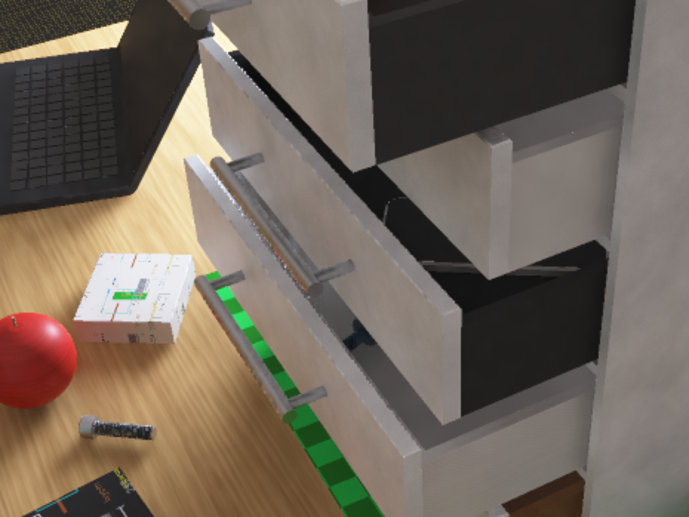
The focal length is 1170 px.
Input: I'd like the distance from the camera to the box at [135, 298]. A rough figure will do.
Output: 1.05 m.
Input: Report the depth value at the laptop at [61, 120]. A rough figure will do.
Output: Maybe 1.33 m.
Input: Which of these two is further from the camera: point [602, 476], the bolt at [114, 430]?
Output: the bolt at [114, 430]
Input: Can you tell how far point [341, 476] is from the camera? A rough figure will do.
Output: Depth: 0.91 m.
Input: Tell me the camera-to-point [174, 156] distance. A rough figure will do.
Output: I'd estimate 1.28 m.
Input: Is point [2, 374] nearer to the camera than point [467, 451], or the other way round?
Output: That's point [467, 451].
